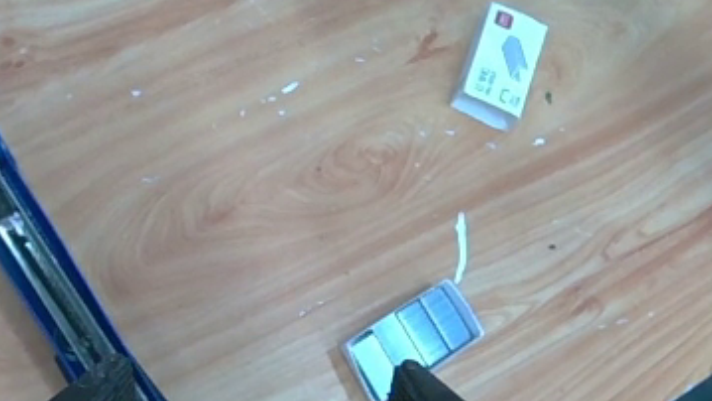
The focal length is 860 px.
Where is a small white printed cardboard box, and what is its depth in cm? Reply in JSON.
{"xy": [490, 98], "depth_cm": 39.5}
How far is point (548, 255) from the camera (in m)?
0.40
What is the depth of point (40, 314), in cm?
31.7
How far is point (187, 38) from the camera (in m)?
0.39
